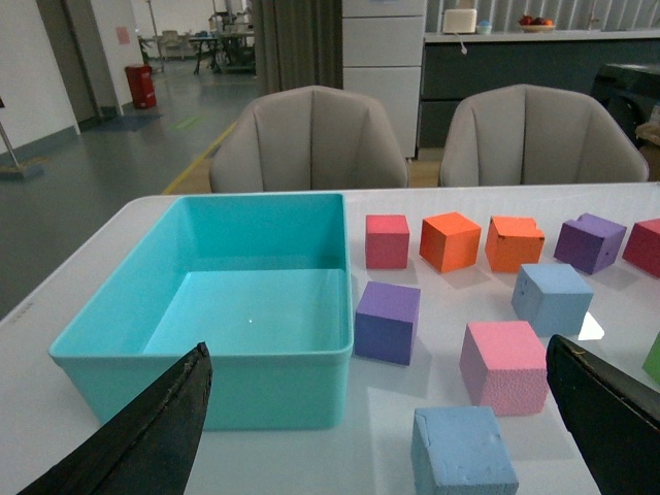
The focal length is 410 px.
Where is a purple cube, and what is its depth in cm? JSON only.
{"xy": [387, 323], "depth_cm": 40.6}
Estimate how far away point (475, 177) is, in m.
1.031
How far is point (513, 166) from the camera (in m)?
1.061
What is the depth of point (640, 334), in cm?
46.4
